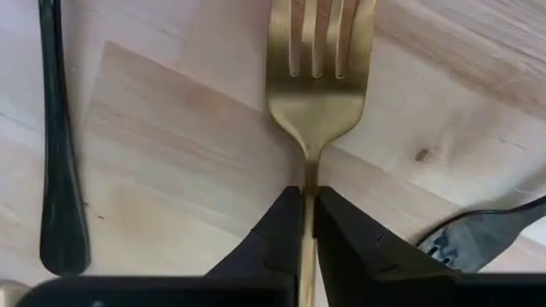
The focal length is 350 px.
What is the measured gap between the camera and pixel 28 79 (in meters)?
0.099

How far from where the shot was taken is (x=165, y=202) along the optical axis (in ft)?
0.374

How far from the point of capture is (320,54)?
0.291ft

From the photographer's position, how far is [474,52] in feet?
0.283

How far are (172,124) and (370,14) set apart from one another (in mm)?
62

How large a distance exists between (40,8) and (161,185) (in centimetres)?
5.8

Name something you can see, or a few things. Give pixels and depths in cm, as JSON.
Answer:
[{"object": "desk", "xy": [155, 116], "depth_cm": 10.1}, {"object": "gold fork", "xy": [318, 57], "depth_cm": 8.9}]

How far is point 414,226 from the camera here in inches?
4.34

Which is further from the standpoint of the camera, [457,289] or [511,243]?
[511,243]

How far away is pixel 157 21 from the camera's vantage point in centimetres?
9.0

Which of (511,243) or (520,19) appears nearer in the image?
(520,19)

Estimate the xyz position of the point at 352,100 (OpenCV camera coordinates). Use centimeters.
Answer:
(2.1, -1.4, 9.1)

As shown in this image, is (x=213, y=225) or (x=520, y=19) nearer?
(x=520, y=19)

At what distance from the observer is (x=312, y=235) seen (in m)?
0.105

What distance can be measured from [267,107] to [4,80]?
7.6cm

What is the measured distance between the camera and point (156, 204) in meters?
0.115

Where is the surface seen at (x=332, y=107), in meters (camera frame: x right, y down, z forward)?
(0.016, -0.012, 0.092)

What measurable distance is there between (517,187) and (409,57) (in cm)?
5.3
